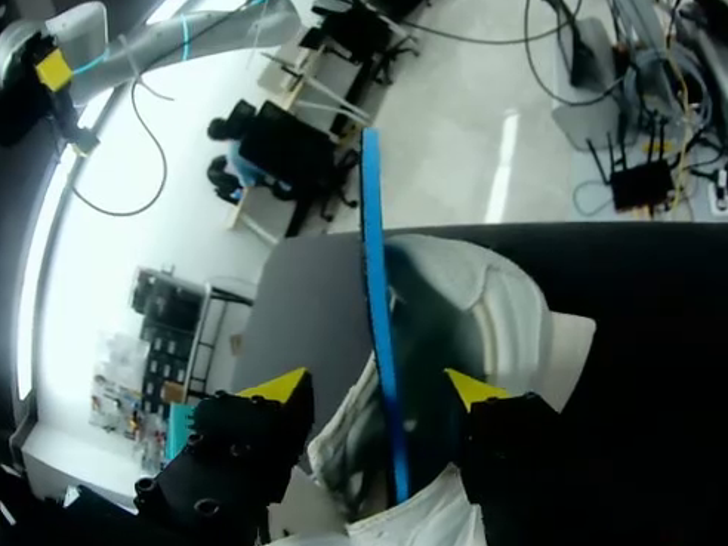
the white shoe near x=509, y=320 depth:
0.110 meters
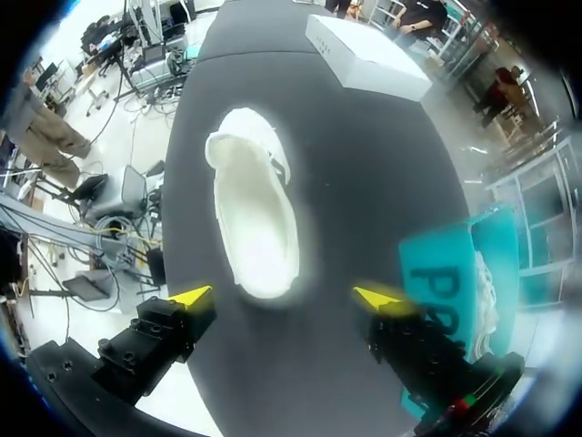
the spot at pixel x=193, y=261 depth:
0.267 meters
